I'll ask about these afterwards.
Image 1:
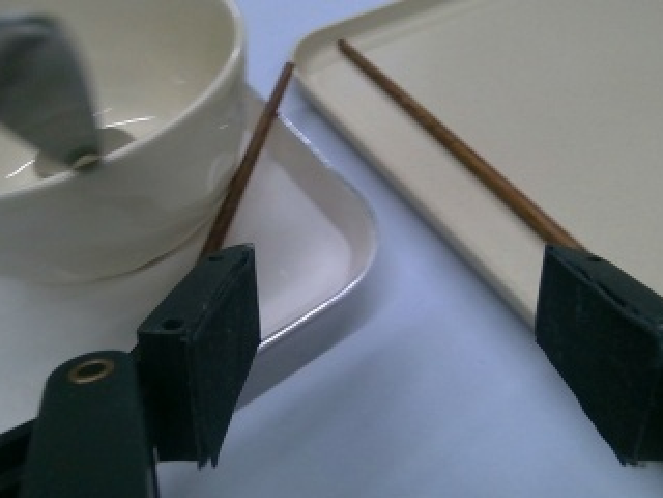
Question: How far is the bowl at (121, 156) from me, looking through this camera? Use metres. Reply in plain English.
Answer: Close to 0.104 m.

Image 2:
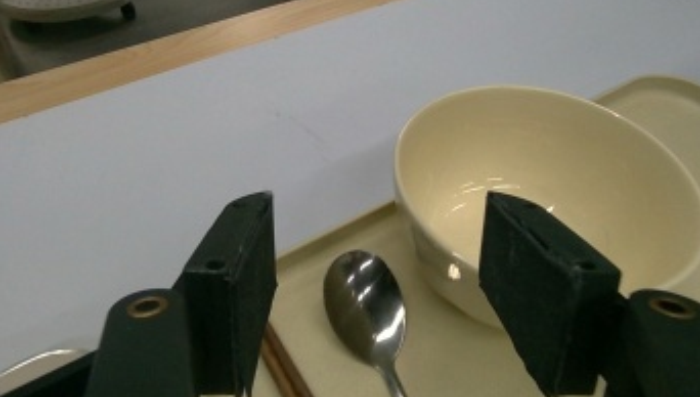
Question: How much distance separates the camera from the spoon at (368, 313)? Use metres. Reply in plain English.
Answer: About 0.193 m.

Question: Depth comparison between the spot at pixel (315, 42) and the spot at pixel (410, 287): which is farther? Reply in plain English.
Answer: The spot at pixel (315, 42) is more distant.

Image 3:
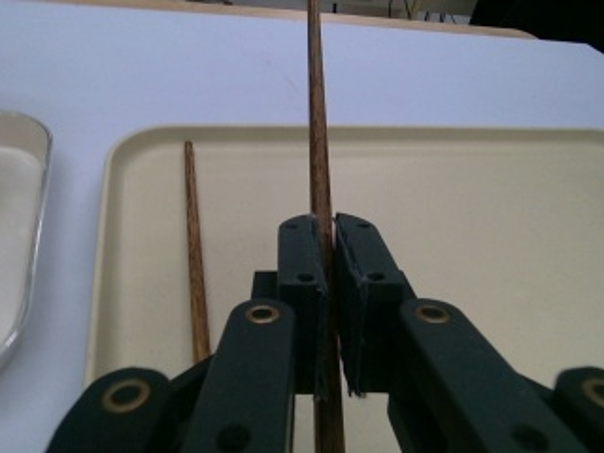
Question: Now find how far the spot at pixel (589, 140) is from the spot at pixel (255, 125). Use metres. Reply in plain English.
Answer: It's about 0.266 m.

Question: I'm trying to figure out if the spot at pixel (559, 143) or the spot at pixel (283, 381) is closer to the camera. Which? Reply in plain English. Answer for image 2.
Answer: The spot at pixel (283, 381) is closest.

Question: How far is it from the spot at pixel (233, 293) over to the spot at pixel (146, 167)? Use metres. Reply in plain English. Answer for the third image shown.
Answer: approx 0.091 m

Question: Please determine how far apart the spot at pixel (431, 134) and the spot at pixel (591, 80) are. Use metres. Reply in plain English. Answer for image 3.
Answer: Around 0.289 m.

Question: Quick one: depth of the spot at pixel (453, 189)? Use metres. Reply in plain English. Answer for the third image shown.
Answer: The spot at pixel (453, 189) sits about 0.253 m away.

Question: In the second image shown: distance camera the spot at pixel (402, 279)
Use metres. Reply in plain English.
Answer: The camera is 0.222 m from the spot at pixel (402, 279).

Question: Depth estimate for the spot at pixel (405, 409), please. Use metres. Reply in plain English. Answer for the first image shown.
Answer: It's roughly 0.134 m from the lens.

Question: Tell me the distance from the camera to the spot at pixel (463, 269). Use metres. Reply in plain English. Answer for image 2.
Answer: Somewhere near 0.159 m.

